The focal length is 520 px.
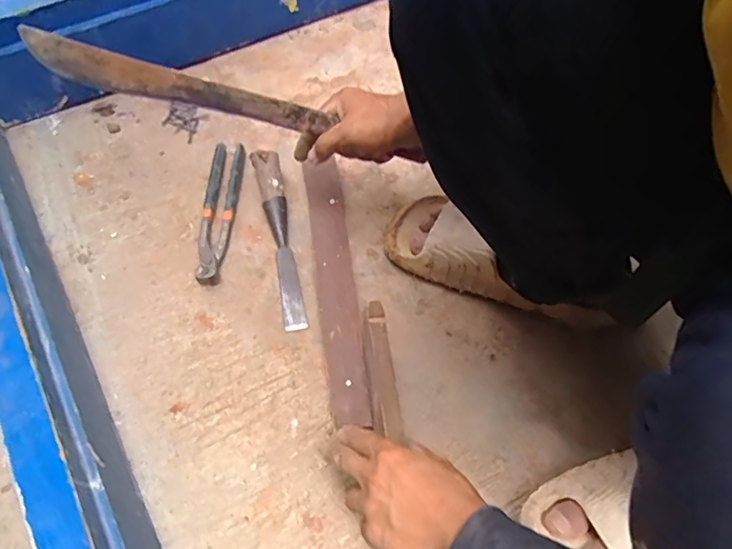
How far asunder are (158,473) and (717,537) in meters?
0.503

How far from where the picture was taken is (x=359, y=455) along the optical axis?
451 mm

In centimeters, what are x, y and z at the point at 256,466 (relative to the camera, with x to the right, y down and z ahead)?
(-11.9, 20.8, 54.2)

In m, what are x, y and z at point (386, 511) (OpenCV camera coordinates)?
(0.016, 0.187, 0.397)

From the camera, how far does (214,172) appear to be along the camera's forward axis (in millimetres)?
717

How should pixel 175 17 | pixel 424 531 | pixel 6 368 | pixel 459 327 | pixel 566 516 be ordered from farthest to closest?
pixel 175 17, pixel 459 327, pixel 566 516, pixel 6 368, pixel 424 531

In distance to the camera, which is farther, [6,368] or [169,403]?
[169,403]

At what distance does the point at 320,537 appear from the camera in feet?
1.668

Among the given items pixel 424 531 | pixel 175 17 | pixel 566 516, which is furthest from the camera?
pixel 175 17

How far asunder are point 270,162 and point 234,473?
40.3 cm

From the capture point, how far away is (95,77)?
0.529 meters

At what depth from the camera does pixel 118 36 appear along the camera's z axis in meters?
0.750

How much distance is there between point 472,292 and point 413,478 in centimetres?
30.6

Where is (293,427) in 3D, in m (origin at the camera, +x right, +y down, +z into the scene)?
(-0.081, 0.172, 0.566)

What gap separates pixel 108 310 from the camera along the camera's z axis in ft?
2.050

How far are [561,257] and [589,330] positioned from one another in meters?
0.173

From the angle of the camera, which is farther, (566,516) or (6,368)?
(566,516)

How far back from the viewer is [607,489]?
49.6 centimetres

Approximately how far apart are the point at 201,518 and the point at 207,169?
465mm

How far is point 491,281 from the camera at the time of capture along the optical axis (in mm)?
626

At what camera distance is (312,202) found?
2.309 ft

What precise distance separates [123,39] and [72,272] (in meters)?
0.346
